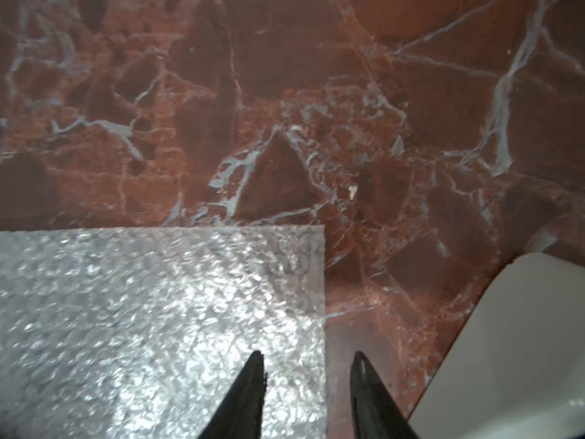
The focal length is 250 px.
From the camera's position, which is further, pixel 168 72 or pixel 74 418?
pixel 74 418

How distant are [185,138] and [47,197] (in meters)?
0.085

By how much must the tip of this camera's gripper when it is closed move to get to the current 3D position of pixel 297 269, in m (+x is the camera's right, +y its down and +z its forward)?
(-0.003, -0.027, 0.034)

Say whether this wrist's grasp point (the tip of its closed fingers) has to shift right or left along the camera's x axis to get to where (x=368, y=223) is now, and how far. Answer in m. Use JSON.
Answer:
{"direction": "right", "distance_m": 0.033}

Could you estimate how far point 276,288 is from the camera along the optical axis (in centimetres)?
13.1

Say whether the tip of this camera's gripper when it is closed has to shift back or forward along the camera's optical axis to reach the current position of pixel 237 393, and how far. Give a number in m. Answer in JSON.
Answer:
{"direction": "back", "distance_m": 0.021}

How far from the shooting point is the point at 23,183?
14.3cm

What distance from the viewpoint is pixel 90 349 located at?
147 millimetres

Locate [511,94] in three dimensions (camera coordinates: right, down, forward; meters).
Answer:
(0.101, -0.054, 0.109)

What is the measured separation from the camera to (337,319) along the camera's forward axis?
5.07 inches

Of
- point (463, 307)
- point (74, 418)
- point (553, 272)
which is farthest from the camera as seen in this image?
point (74, 418)

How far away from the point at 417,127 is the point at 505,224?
61 millimetres

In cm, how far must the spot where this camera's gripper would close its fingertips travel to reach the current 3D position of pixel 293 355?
4.3

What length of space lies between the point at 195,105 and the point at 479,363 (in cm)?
17.5

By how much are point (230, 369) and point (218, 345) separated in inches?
0.56

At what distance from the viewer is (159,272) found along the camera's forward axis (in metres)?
0.138

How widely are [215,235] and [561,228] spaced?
17.1 centimetres

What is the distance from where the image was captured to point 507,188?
0.112 m

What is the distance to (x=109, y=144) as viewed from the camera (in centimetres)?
13.5

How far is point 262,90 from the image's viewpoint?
0.403ft

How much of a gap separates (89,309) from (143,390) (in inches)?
2.10

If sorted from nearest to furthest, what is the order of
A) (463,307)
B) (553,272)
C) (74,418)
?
(553,272) → (463,307) → (74,418)

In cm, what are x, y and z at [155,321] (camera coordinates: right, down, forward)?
(-7.6, 5.3, 14.1)

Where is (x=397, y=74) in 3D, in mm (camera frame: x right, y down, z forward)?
(50, -64, 114)

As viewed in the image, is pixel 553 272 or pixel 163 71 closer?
pixel 553 272

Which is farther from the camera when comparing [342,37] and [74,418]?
[74,418]

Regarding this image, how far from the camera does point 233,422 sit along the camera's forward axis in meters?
0.063
